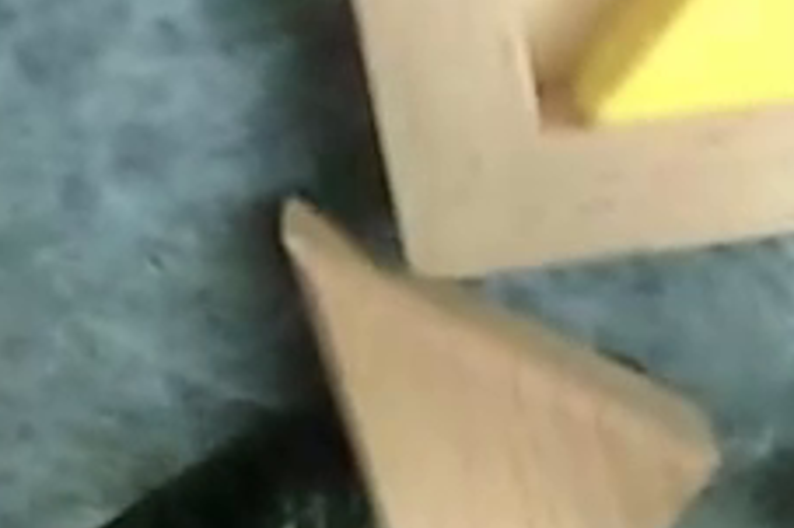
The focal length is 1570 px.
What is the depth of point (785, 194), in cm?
9.9
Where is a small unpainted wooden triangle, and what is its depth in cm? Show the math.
Pixel: (526, 466)
Edges: (374, 498), (680, 399)
Size in the image = sqrt((680 - 374)**2 + (498 - 399)**2) = 322 px
Real size ~ 2.2 cm
Depth = focal length * real size / size in the image = 1570 * 2.2 / 322 = 10.7 cm
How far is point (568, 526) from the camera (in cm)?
10.9
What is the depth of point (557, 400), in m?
0.106
